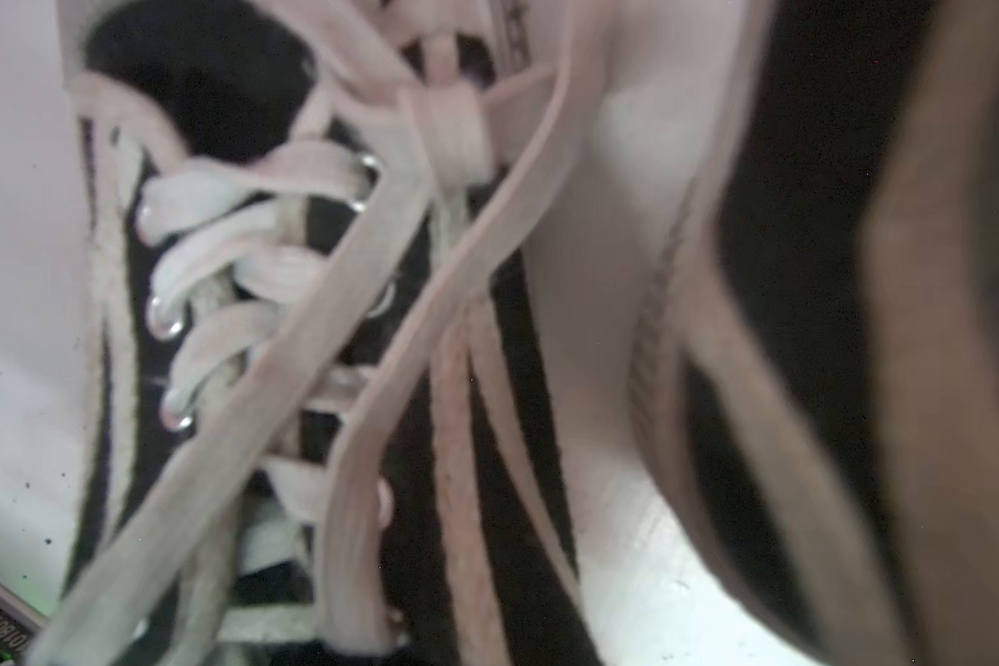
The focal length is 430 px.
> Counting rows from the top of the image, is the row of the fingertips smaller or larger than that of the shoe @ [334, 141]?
Larger
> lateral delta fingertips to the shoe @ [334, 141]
Left by 1.1 inches
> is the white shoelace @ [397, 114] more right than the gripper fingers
No
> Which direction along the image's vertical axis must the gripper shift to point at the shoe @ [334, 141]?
Up
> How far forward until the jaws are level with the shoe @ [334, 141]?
0.4 inches
